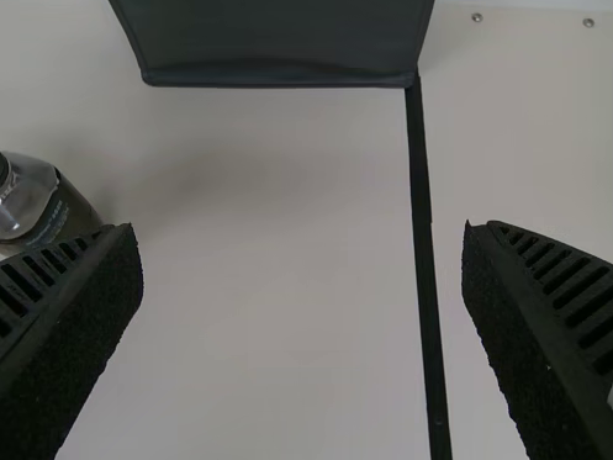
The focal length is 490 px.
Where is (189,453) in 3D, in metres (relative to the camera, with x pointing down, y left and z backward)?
(0.176, 0.092, -0.395)

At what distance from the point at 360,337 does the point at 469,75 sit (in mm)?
321

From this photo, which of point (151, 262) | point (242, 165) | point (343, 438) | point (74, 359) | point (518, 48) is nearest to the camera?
point (74, 359)

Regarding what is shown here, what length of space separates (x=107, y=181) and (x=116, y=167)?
0.057 ft

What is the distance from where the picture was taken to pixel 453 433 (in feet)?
1.304

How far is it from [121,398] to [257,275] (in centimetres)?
14.9

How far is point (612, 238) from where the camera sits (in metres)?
0.460

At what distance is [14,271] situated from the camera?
9.3cm

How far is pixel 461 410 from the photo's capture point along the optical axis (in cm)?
40.4

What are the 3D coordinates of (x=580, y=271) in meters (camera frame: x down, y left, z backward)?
(0.008, -0.050, -0.086)

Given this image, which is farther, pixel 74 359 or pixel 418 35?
pixel 418 35

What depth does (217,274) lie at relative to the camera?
0.450 metres

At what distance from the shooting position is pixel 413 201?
47.5 centimetres

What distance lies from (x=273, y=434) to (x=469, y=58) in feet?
1.466

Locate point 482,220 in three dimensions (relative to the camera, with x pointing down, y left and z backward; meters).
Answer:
(-0.010, -0.173, -0.465)

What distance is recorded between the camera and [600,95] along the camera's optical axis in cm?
52.4

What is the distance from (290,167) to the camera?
49.0 cm

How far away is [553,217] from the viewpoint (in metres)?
0.468

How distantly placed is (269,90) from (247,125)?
0.050 meters

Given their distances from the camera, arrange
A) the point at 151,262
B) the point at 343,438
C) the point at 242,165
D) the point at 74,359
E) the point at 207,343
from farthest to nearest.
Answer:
the point at 242,165, the point at 151,262, the point at 207,343, the point at 343,438, the point at 74,359

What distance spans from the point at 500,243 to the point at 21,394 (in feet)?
0.292

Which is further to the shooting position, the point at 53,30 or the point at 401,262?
the point at 53,30
